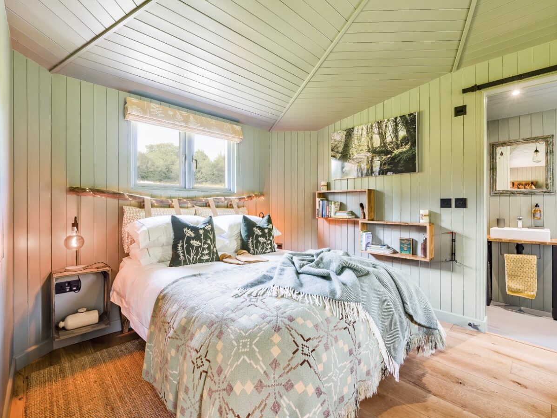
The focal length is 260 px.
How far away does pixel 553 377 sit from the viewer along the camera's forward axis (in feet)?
6.18

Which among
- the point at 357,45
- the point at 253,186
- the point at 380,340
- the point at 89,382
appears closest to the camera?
the point at 380,340

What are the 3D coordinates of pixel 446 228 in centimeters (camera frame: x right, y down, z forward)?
(179, 21, 283)

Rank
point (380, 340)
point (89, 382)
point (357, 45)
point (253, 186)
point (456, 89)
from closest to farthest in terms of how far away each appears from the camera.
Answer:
point (380, 340) → point (89, 382) → point (357, 45) → point (456, 89) → point (253, 186)

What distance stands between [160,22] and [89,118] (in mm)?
1201

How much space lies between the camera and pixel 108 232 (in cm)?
257

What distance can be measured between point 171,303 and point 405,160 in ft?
9.39

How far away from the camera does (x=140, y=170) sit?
2820 millimetres

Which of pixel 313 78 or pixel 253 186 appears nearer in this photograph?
pixel 313 78

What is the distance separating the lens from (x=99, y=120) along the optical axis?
8.25 ft

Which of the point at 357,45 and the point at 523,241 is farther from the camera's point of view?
the point at 523,241

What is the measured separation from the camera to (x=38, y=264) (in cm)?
217

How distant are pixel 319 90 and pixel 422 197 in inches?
66.3

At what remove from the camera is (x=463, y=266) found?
8.93 ft

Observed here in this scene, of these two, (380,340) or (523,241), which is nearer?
(380,340)

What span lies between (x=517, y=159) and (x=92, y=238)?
5.03 m

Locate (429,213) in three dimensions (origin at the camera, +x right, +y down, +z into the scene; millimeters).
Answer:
(1675, 49, 2941)

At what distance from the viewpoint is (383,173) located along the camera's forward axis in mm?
3293

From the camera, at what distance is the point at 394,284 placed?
1790 mm

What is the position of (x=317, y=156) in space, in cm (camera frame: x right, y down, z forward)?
(60, -81, 406)

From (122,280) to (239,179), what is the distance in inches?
75.7

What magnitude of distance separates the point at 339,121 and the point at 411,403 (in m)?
3.28

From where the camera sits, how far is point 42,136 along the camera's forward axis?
218cm
